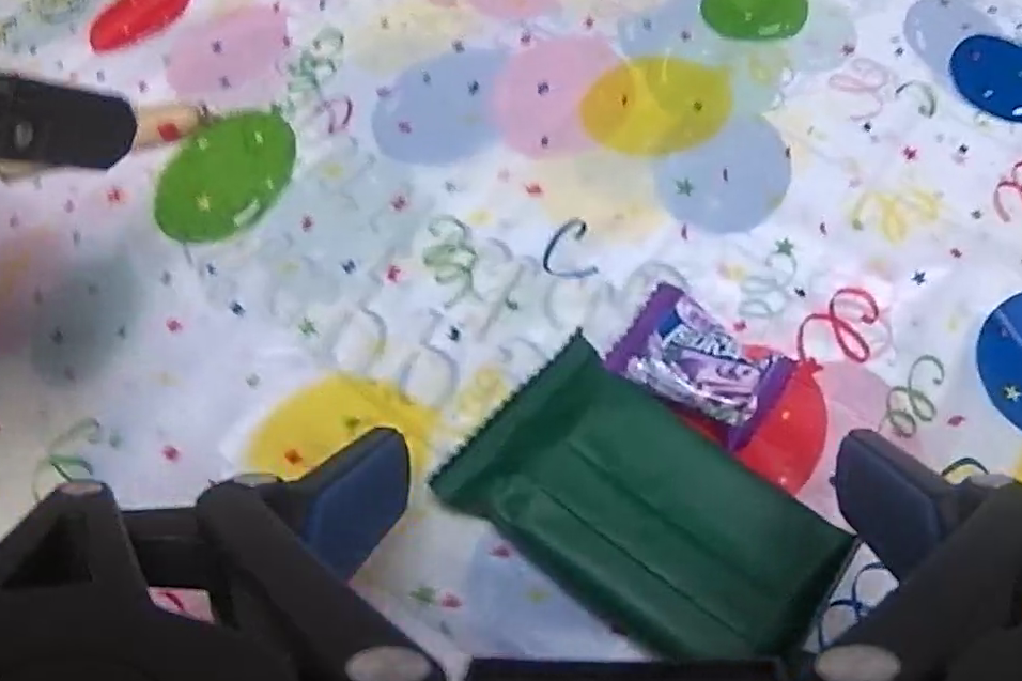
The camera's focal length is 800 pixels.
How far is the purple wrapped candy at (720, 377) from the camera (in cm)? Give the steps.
True size ≈ 4.1 cm
Endpoints: (633, 318), (771, 412)
Size in the image = √((771 − 633)² + (412 − 318)²) = 167 px
Distance = focal length × true size ÷ size in the image = 800 × 4.1 ÷ 167 = 19.6 cm
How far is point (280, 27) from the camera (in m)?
0.258
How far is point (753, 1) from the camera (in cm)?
28.2
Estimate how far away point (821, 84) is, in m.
0.261
